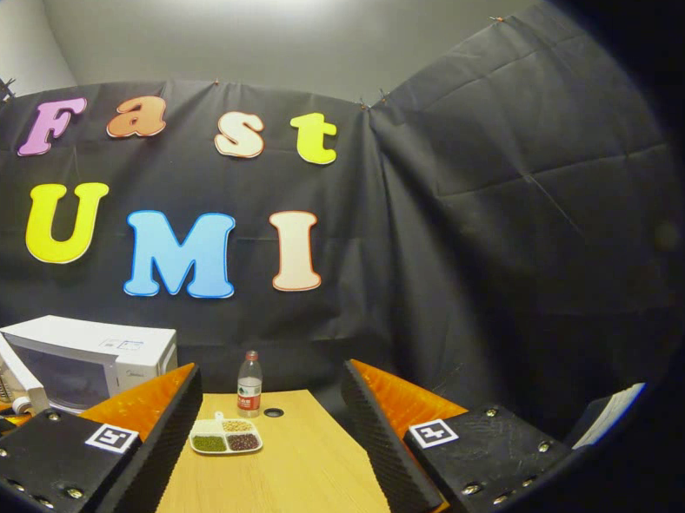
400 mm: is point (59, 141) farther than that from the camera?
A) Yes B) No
A)
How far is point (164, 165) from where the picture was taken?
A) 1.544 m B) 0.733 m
B)
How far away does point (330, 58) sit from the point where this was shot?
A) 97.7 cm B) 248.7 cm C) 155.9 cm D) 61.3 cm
C)
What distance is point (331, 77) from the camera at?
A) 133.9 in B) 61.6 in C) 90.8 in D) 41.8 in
B)
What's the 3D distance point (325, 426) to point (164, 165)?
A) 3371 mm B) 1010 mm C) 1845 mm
B)
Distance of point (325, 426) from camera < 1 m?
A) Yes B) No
A)
